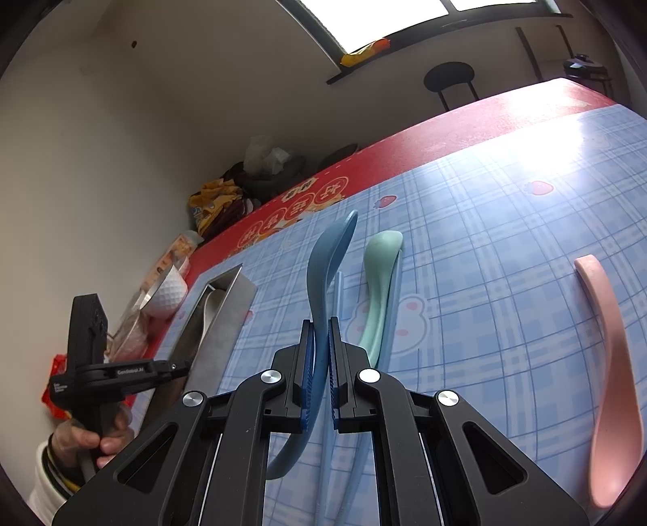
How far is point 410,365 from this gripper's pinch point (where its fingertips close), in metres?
0.059

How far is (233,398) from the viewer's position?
67 mm

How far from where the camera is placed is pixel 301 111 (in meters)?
1.038

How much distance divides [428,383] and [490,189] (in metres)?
0.184

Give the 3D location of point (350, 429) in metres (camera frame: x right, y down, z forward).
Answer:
(0.010, 0.050, 0.066)

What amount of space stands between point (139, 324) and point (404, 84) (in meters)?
1.303

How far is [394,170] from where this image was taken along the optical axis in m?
0.328

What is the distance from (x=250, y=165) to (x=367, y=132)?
1.893 feet

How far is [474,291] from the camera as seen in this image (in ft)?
0.462

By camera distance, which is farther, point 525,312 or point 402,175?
point 402,175

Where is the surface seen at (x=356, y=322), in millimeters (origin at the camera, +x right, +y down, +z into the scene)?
(29, 42, 189)

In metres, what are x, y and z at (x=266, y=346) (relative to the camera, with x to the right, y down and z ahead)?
(-0.052, 0.077, 0.235)

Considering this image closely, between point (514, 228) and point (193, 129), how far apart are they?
1.539 m

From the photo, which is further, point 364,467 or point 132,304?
point 132,304

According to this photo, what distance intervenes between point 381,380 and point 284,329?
17.1 centimetres

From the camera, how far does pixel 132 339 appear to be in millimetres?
442

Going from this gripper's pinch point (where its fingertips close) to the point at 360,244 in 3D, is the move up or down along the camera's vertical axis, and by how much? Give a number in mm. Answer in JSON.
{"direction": "up", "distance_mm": 62}

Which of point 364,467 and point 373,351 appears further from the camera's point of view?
point 373,351

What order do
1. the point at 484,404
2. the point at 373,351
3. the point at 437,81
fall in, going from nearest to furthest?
the point at 484,404, the point at 373,351, the point at 437,81

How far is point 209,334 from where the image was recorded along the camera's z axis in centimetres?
24.1

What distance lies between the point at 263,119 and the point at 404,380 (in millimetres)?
1311

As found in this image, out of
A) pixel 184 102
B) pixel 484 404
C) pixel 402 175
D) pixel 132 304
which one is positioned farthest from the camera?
pixel 184 102

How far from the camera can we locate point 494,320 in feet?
0.391

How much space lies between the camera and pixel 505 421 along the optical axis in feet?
0.258

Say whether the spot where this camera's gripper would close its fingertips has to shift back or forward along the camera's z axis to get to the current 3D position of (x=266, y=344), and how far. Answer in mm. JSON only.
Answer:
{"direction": "forward", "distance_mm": 107}

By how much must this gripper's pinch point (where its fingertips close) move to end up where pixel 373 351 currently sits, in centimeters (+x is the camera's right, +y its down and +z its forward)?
(3.3, 1.5, 2.1)

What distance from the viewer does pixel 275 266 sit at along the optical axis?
1.130 ft
